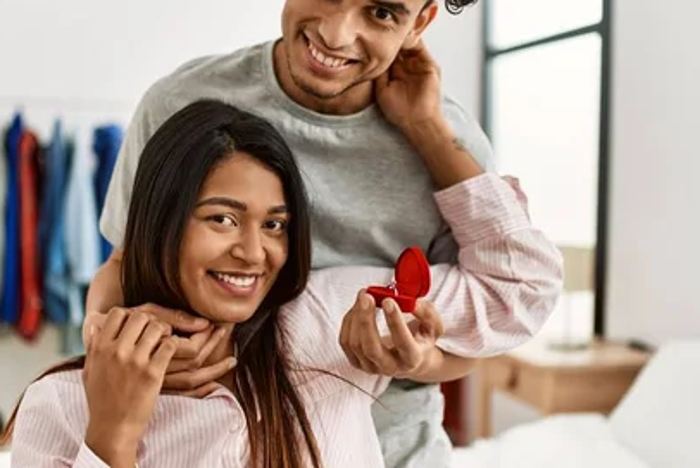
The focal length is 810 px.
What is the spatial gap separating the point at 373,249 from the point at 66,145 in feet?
7.53

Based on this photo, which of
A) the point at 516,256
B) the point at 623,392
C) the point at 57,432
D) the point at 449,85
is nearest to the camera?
the point at 57,432

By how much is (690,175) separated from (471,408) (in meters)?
1.74

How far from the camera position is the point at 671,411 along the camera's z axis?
87.5 inches

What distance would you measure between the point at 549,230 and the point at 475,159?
2705 millimetres

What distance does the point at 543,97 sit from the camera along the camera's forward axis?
3703mm

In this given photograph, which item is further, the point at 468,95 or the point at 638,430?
the point at 468,95

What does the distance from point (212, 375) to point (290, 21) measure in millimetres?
440

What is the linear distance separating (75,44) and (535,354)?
7.38ft

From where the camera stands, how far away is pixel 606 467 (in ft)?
7.00

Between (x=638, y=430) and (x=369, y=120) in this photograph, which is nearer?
(x=369, y=120)

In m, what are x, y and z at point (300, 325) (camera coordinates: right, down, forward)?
(-0.06, 0.12, 1.04)

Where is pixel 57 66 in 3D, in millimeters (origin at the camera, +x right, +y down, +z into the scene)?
(-1233, -705, 3363)

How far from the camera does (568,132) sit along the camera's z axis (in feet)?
11.5

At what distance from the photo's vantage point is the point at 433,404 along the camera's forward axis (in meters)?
1.20

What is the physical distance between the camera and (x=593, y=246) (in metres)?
3.25

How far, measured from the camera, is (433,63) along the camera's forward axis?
1112 mm

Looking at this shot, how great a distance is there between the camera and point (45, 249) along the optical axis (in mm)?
3058

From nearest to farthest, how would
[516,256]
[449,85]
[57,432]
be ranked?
[57,432], [516,256], [449,85]

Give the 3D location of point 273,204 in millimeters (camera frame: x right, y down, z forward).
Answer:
(-92, -35, 968)

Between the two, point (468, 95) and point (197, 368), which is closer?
point (197, 368)

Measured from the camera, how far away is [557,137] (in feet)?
11.8

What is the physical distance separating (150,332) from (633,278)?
2491 mm
